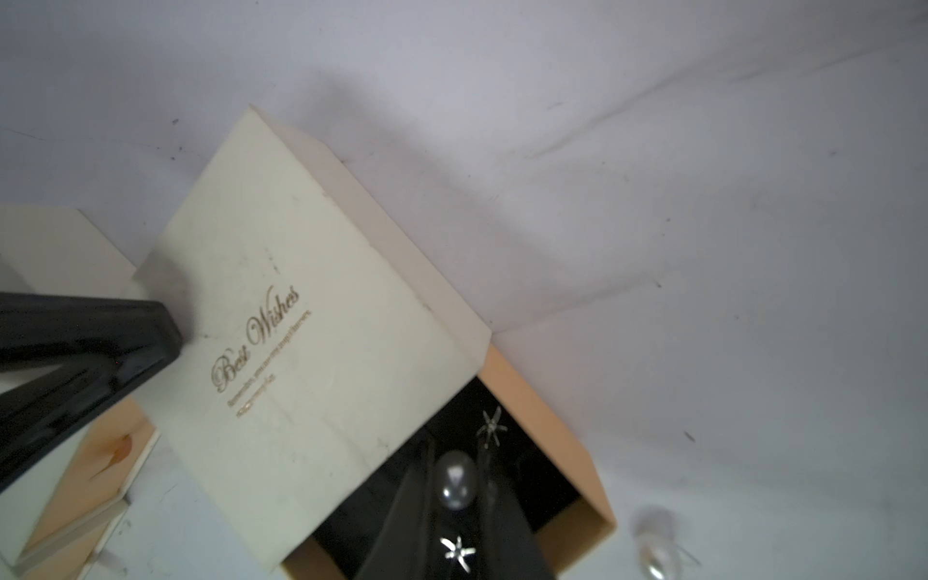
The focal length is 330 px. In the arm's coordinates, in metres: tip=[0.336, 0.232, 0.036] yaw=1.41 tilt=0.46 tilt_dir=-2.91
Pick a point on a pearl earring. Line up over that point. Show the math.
Pearl earring: at (456, 482)
Going straight down, the gripper lands at: (456, 465)
Offset right in the picture ≈ 0.001 m
Offset up in the picture ≈ 0.000 m
Picture right, in the arm's axes = (cos(yaw), sin(yaw)) = (cos(1.41), sin(1.41)) = (0.160, 0.987)
Picture up, in the arm's axes = (-sin(yaw), cos(yaw)) = (-0.987, 0.160)
Move = offset right × picture right + offset up × picture up = 0.001 × (0.160, 0.987) + 0.000 × (-0.987, 0.160) = (0.000, 0.001) m
Target = tip + move = (0.336, 0.232) + (0.000, 0.001) = (0.336, 0.233) m
Distance to move = √(0.000² + 0.001²) = 0.001 m
Lined up to begin with (within 0.02 m)? 0.001 < 0.02, so yes
